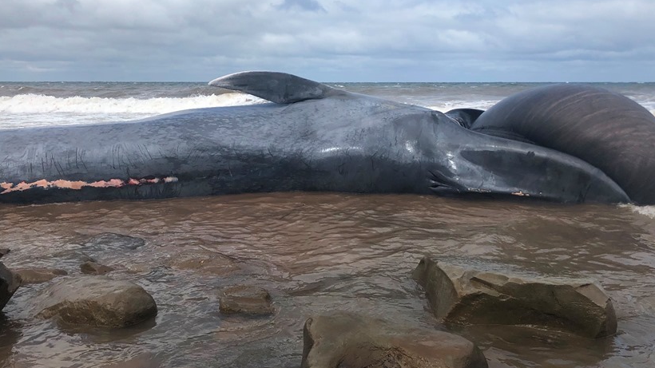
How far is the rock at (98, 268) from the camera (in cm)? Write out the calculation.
Edge pixels: (79, 267), (113, 269)
Physical size ~ 21.4 cm
Size in the image = sqrt((113 - 79)**2 + (269 - 267)**2) = 34 px
Focal length ~ 550 px
Depth = focal length * physical size / size in the image = 550 * 21.4 / 34 = 346.2 cm
